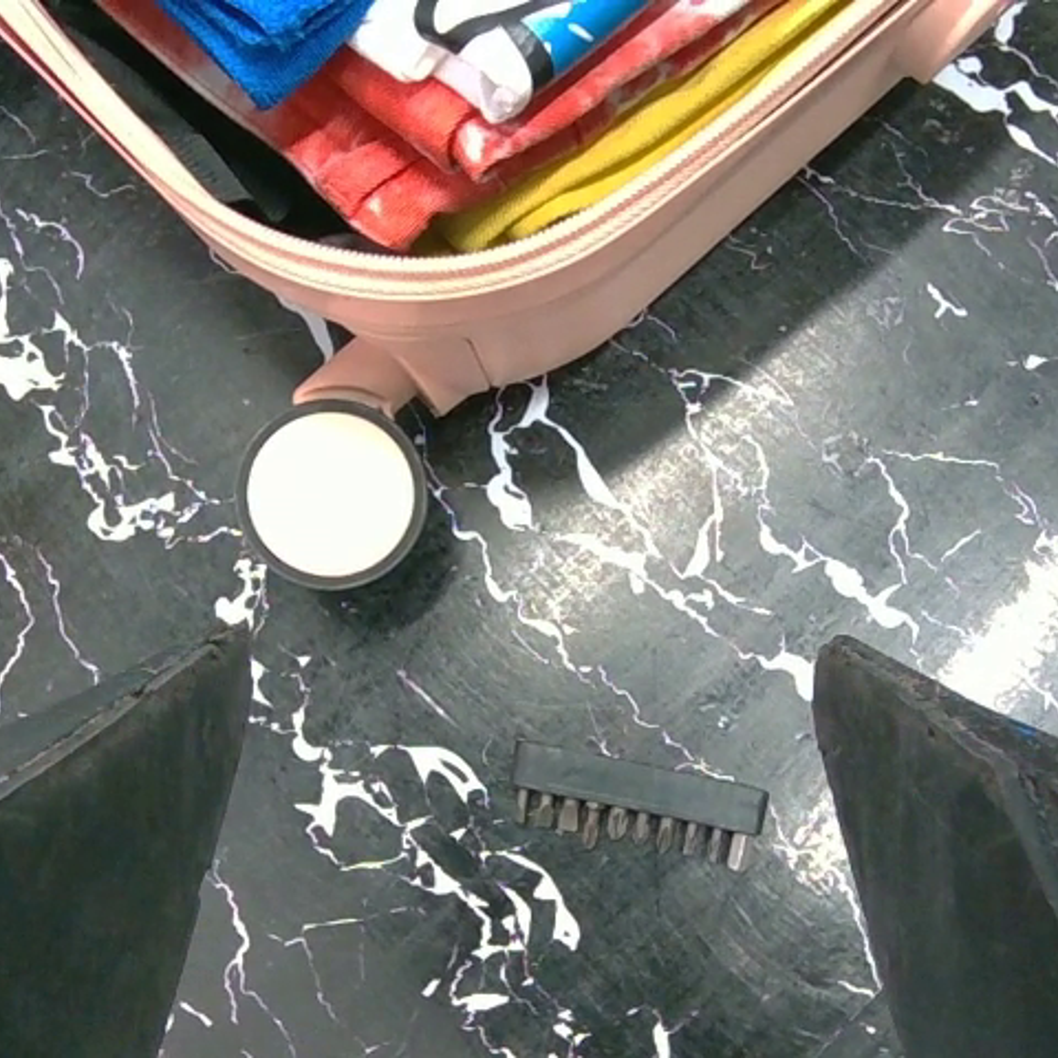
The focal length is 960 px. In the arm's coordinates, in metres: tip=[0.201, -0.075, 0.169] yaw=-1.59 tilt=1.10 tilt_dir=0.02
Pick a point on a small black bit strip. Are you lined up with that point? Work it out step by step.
Small black bit strip: pixel (589, 794)
Where the gripper would land if lowered vertically: (565, 705)
Error right in the picture: about 0.009 m
Error up in the picture: about -0.027 m
Picture right, in the arm's axes = (cos(yaw), sin(yaw)) = (cos(-1.59), sin(-1.59)) = (-0.019, -1.000)
Picture up, in the arm's axes = (-sin(yaw), cos(yaw)) = (1.000, -0.019)
Move = error right * picture right + error up * picture up = 0.009 * (-0.019, -1.000) + (-0.027) * (1.000, -0.019) = (-0.027, -0.008) m
Goal = tip + move = (0.201, -0.075) + (-0.027, -0.008) = (0.174, -0.083) m
Length of the move = sqrt((-0.027)^2 + (-0.008)^2) = 0.028 m
Lined up (within 0.02 m)? 0.028 >= 0.02, so no
